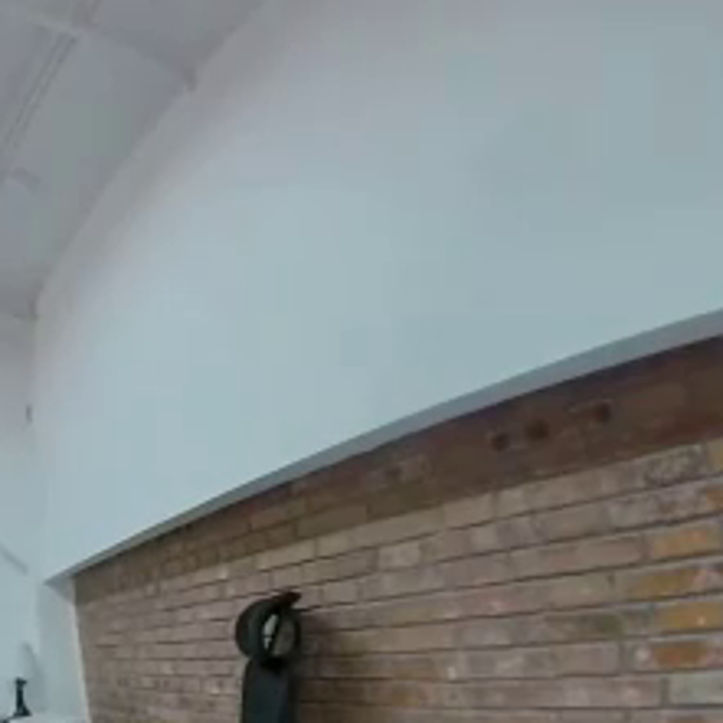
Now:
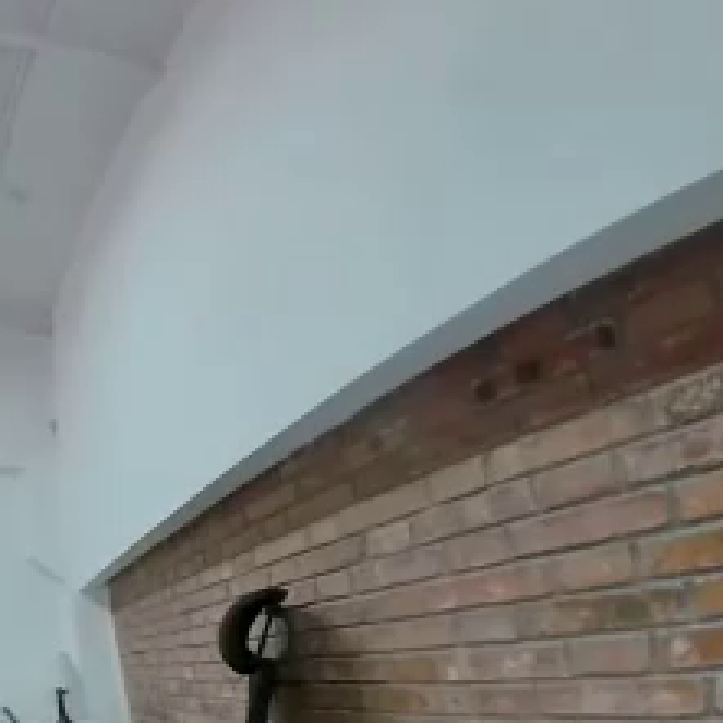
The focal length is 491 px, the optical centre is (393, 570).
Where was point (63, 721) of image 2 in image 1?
[21, 712]
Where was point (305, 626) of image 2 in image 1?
[310, 628]
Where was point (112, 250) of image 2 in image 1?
[122, 249]
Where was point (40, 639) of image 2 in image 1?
[2, 629]
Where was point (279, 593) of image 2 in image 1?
[293, 597]
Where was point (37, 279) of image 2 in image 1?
[28, 263]
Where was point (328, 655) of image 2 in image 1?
[330, 655]
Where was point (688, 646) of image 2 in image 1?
[649, 654]
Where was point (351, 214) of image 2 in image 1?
[404, 278]
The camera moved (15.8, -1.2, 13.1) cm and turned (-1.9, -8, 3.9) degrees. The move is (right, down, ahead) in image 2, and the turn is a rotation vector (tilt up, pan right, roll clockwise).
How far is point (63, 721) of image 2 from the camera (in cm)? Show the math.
Match in image 1: (21, 712)
Lens distortion: too large to triangulate
Depth by eye ~ 198.1 cm
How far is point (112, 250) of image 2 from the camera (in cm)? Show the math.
Match in image 1: (122, 249)
Lens distortion: too large to triangulate
Depth by eye ~ 151.6 cm
